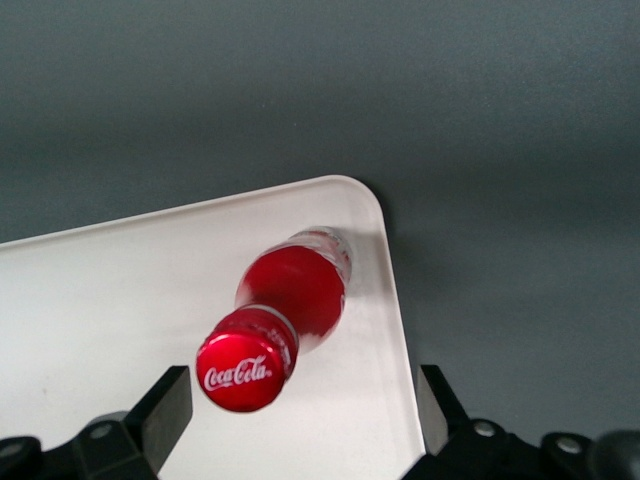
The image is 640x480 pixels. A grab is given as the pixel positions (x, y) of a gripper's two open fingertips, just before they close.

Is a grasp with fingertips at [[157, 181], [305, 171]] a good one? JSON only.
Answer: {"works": false, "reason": "misses"}

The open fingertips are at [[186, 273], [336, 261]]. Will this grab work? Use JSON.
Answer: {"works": false, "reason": "slips"}

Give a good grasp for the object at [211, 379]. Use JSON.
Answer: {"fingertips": [[206, 296], [322, 371]]}

